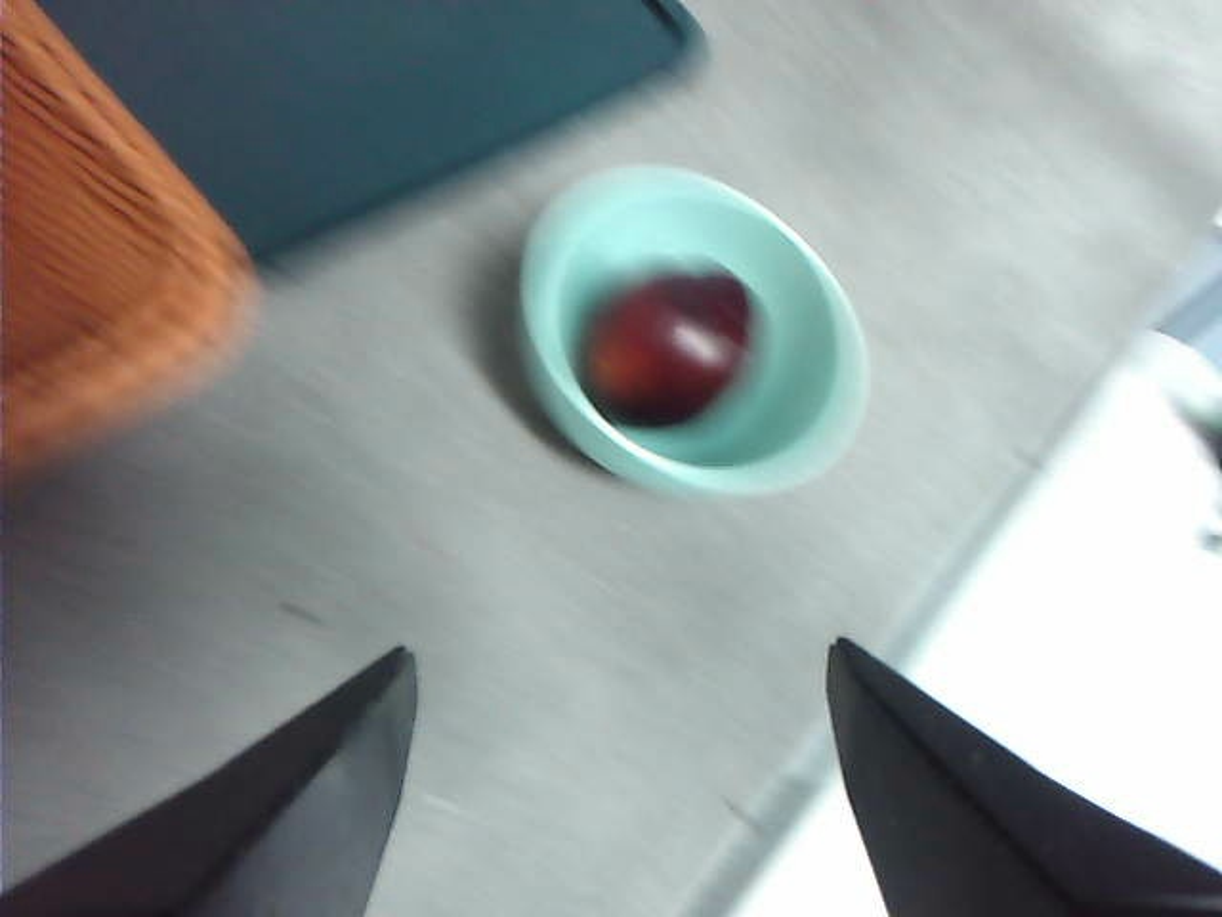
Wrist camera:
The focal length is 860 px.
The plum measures 6.0 cm across.
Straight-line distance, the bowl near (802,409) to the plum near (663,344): 6.1 cm.
